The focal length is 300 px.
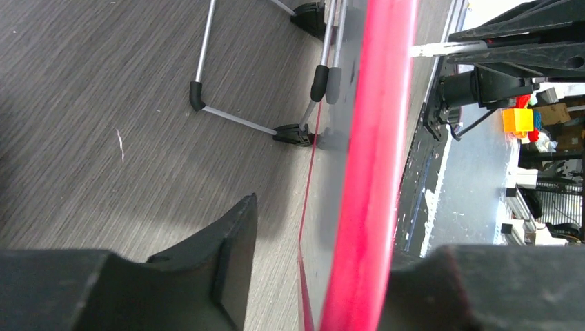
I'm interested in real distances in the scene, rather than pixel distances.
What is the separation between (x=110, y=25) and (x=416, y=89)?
488 millimetres

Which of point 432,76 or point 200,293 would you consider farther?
point 432,76

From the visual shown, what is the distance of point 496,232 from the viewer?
2.624 ft

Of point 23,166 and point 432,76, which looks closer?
point 23,166

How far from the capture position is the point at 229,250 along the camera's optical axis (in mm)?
83

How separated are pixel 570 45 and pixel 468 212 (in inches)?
21.86

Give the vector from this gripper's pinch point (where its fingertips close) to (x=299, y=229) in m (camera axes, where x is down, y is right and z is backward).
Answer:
(0.056, 0.010, -0.202)

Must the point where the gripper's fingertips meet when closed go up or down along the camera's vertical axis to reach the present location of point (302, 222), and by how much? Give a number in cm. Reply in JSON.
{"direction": "down", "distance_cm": 4.7}

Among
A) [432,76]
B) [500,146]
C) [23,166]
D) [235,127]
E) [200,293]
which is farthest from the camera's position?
[500,146]

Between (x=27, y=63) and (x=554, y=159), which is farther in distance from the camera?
(x=554, y=159)

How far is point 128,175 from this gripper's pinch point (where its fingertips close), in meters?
0.157

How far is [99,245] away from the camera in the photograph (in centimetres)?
22.3

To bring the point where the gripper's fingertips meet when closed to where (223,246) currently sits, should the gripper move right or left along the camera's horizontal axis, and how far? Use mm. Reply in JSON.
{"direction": "left", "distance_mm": 17}

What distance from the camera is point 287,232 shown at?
0.340 meters

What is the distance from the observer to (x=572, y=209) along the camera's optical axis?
9.847ft

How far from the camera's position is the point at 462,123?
0.652 metres

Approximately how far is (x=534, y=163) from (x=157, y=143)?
398.5cm

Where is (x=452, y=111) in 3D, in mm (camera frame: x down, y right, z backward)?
(-116, 333, -613)

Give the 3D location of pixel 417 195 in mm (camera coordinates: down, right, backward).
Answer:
(50, 225, -532)

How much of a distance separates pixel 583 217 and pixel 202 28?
3423 millimetres

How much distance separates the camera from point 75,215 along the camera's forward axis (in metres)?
0.214

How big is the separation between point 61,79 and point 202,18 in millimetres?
133

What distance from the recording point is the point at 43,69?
0.673ft

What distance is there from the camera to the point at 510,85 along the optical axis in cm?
48.8

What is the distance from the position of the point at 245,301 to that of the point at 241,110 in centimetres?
22.5

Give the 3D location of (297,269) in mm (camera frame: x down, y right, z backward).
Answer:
(120, 6, -348)

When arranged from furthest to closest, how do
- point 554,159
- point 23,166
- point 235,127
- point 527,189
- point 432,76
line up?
point 527,189
point 554,159
point 432,76
point 235,127
point 23,166
